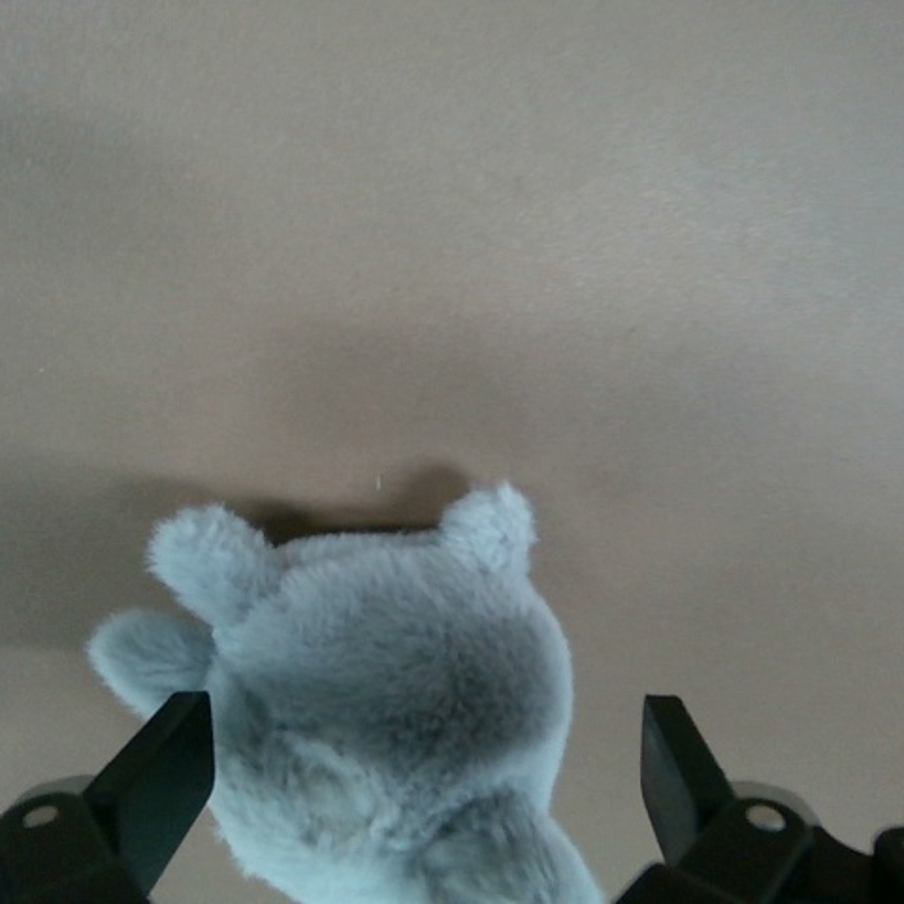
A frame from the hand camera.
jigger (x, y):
Not in frame.
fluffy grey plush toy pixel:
(394, 678)
